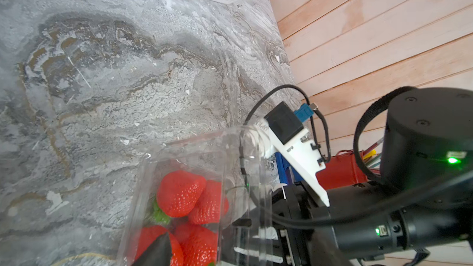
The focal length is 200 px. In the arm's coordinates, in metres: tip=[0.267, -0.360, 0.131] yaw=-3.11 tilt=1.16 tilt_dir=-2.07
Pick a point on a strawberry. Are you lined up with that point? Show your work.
Strawberry: at (177, 261)
Going straight down, the gripper lands at: (135, 236)
Gap right in the picture ≈ 0.023 m
Gap up in the picture ≈ -0.017 m
Picture right, in the arm's axes = (cos(yaw), sin(yaw)) = (cos(-3.11), sin(-3.11)) = (-1.000, -0.032)
Picture up, in the arm's axes = (-sin(yaw), cos(yaw)) = (0.032, -1.000)
Move = gap right × picture right + gap up × picture up = 0.023 × (-1.000, -0.032) + (-0.017) × (0.032, -1.000) = (-0.024, 0.016) m
Goal = tip + move = (0.267, -0.360) + (-0.024, 0.016) = (0.243, -0.344) m
Length of the move = √((-0.024)² + 0.016²) = 0.029 m
Lined up (within 0.02 m)? 0.029 ≥ 0.02, so no
